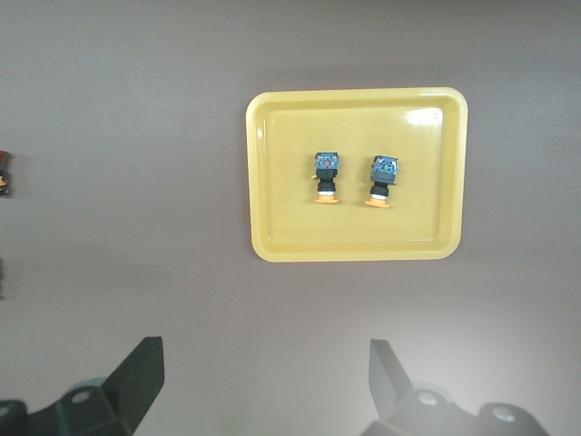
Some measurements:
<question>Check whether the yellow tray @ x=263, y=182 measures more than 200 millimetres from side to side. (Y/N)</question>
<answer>Y</answer>
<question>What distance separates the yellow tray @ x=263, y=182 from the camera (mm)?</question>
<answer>567</answer>
